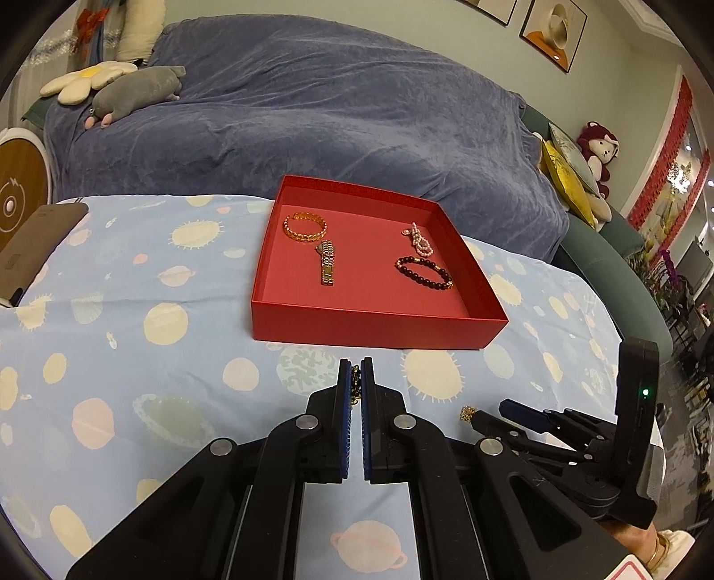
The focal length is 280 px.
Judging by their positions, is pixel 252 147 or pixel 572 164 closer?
pixel 252 147

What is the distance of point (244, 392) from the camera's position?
19.1 centimetres

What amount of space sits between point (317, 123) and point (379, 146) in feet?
0.69

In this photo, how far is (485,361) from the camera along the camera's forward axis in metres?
0.28

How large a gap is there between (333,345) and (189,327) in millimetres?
131

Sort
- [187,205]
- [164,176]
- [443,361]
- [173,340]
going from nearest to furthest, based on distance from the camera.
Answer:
[173,340] → [443,361] → [187,205] → [164,176]

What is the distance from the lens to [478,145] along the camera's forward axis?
3.416ft

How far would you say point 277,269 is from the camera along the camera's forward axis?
288mm

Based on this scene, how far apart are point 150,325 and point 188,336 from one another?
4.3 cm

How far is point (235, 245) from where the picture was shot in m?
0.29

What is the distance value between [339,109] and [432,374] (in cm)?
105.8

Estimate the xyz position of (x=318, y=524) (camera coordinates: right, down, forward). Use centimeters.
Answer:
(-2.7, 15.0, 13.8)

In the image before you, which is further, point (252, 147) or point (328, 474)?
point (252, 147)

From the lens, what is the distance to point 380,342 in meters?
0.25

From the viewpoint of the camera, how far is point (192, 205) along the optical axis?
321 millimetres

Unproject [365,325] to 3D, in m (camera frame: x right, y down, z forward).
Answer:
(0.006, 0.020, 0.224)

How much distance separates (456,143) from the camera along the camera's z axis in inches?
39.24
